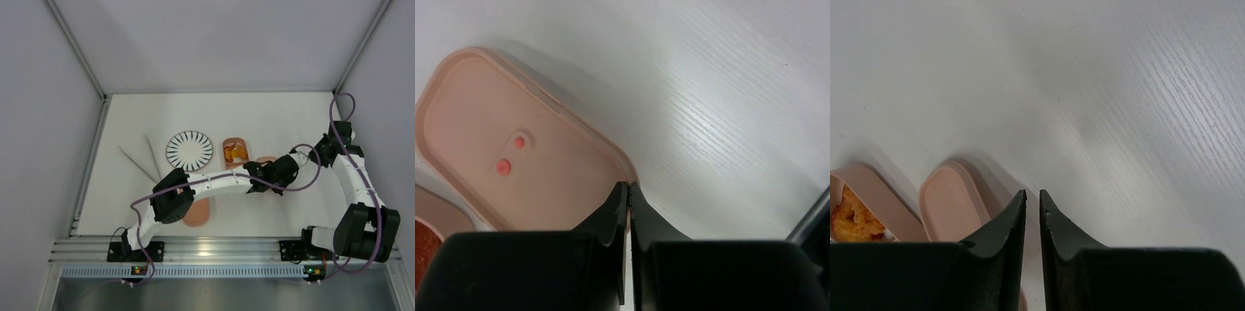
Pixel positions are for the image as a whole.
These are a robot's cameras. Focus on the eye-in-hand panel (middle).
i need the depth for the point at (538, 168)
Approximately 17.1 cm.
Give the depth of the pink lid at (512, 149) relative to the camera.
Roughly 17.7 cm.
Work out how far the point at (619, 69) is from the pink lid at (512, 149).
Estimated: 10.6 cm.
Distance between the point at (538, 168) and the point at (549, 299) please
Somewhere around 15.0 cm.
farther from camera: the point at (549, 299) or the point at (472, 59)?
The point at (472, 59), it's more distant.
Now find how far the point at (754, 21) is from the point at (433, 162).
28.6 cm or so.
Estimate the camera's range to the point at (429, 132).
19.5 cm, roughly.
Is the point at (619, 69) less than 30 cm from the camera? Yes or no?
yes
